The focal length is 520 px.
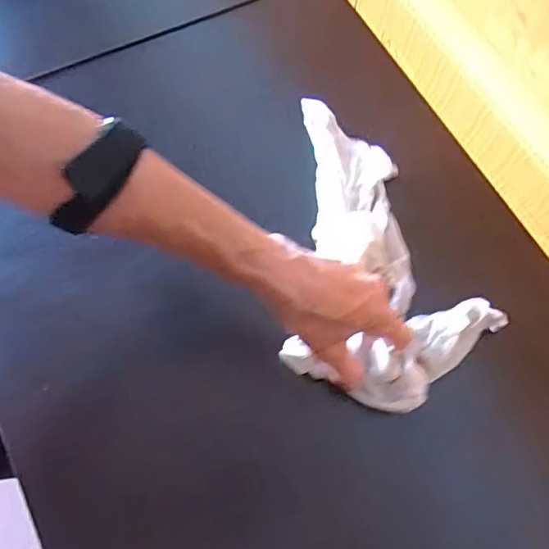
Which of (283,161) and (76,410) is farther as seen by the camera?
(283,161)

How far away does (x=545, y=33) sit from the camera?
400mm

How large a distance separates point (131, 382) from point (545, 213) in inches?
18.47

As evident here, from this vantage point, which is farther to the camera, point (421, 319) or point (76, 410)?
point (76, 410)

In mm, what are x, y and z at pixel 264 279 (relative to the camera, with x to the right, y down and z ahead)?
(-7, 3, 329)

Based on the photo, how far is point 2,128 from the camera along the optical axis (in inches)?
10.12

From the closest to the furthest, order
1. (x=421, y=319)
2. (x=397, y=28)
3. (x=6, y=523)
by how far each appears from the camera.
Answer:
(x=421, y=319), (x=397, y=28), (x=6, y=523)

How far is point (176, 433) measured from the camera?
622mm

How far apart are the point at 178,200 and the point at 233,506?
1.438ft

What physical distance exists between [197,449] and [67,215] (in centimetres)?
40.7

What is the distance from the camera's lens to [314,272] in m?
0.35

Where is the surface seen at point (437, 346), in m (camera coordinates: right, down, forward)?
(0.135, 0.060, 0.430)

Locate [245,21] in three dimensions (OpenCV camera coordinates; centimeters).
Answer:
(-3.4, -29.6, 60.5)

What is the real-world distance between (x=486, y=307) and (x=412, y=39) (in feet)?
0.98

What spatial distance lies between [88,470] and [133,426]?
75 millimetres

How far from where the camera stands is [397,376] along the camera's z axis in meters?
0.42

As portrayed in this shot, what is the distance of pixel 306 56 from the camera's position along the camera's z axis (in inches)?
24.82

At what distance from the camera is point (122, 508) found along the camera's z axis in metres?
0.61

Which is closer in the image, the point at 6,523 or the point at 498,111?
the point at 498,111

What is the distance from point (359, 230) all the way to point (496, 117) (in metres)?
0.18

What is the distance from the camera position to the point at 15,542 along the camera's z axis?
3.426ft

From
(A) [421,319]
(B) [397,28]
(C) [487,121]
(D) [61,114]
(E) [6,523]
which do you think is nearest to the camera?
(D) [61,114]

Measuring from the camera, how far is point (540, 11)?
399 mm
